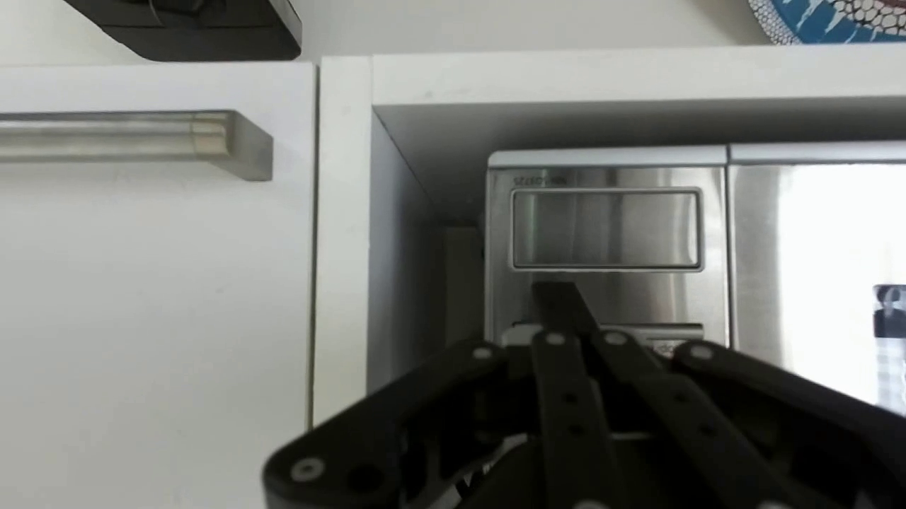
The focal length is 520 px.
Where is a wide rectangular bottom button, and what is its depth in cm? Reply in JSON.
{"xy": [606, 229], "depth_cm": 19.1}
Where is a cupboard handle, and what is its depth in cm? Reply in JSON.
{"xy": [117, 136], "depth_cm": 15.7}
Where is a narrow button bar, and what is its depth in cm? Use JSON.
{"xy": [655, 331], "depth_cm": 18.8}
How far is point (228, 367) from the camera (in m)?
0.185
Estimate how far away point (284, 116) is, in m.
0.191
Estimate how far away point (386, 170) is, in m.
0.217
